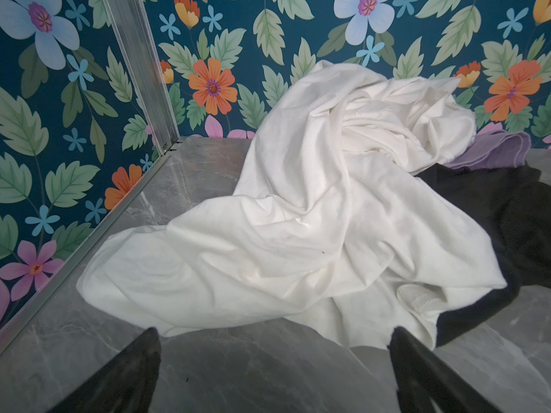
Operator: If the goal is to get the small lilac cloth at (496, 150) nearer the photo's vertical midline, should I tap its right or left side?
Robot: Right
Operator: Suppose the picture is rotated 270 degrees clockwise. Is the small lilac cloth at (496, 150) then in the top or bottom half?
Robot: Top
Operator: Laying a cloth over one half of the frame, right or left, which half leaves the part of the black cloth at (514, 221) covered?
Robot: Right
